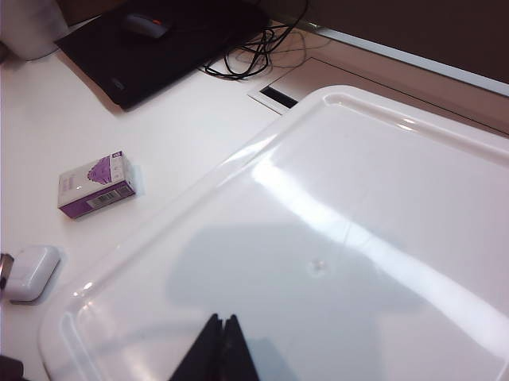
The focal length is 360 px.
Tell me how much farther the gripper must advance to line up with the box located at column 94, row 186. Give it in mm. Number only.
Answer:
268
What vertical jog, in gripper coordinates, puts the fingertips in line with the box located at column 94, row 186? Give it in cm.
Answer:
down 11.9
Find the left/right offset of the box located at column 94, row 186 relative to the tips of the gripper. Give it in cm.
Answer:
left 17.3
